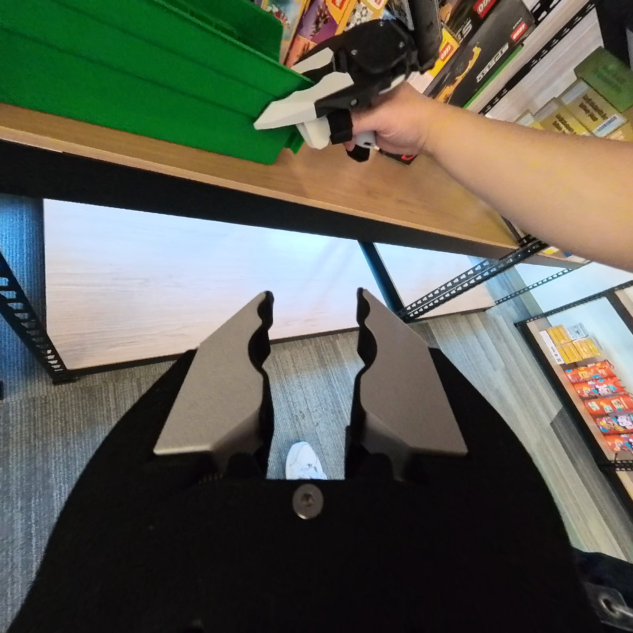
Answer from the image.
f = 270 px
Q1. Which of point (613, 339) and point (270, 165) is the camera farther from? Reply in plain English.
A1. It would be point (613, 339).

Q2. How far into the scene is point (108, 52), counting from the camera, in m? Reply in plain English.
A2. Maybe 0.186m.

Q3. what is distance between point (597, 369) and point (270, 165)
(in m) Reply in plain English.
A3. Looks like 3.053m.

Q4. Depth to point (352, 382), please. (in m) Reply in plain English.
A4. 1.115m.

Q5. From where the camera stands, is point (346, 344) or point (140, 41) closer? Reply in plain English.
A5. Point (140, 41), it seems.

